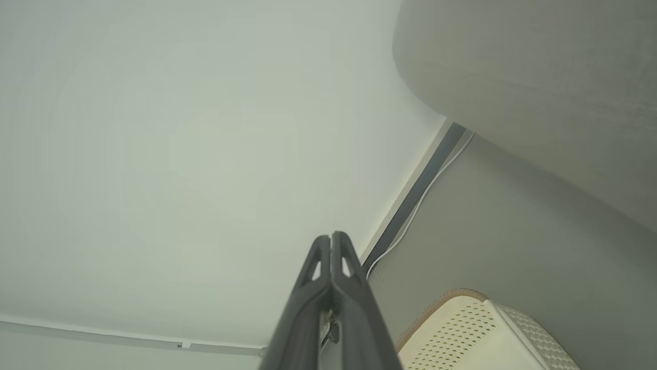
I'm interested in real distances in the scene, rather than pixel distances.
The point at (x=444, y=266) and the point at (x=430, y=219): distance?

14.1 centimeters

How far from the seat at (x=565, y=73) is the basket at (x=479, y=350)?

50.7 centimeters

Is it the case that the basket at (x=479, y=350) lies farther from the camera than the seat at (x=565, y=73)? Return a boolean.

true

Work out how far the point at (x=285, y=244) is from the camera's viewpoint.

80.7 centimeters

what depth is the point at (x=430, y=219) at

75.3 centimeters

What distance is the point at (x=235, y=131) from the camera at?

63.1 centimeters

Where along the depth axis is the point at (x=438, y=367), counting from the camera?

51.3 centimeters

